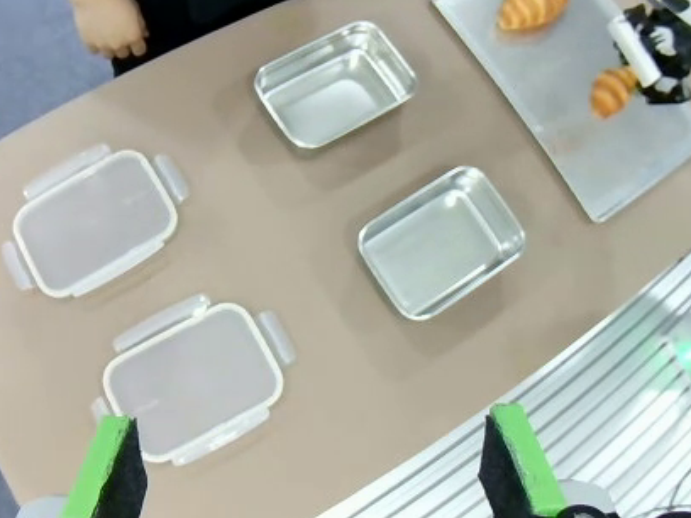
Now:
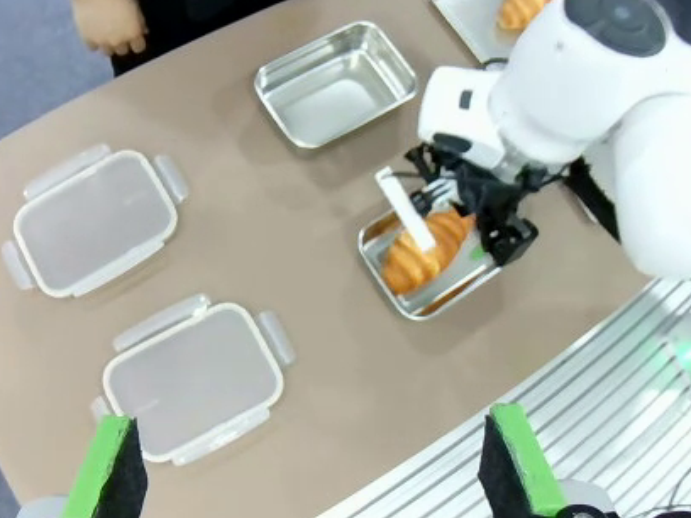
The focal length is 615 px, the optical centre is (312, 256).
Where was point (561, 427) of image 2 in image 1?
[561, 427]
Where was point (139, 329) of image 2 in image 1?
[139, 329]
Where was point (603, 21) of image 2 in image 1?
moved
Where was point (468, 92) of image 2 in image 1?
moved
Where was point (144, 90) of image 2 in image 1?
[145, 90]
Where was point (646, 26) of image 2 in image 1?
moved
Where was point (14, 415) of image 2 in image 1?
[13, 415]
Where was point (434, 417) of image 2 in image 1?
[434, 417]
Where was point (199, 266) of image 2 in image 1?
[198, 266]
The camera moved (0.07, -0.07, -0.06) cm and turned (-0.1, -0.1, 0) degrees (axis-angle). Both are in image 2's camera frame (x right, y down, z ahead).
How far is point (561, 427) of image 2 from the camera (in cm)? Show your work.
In image 1: (561, 427)
Lens distortion: too large to triangulate
Estimated depth ≈ 84.3 cm
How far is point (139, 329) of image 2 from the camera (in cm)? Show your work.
In image 1: (139, 329)
Lens distortion: small
Corrected for the turn = (139, 329) rotated by (0.1, 0.1, 0) degrees = (140, 328)
Shift in x = 140 - 139 = 1 px, too small to triangulate
Estimated depth ≈ 68.4 cm
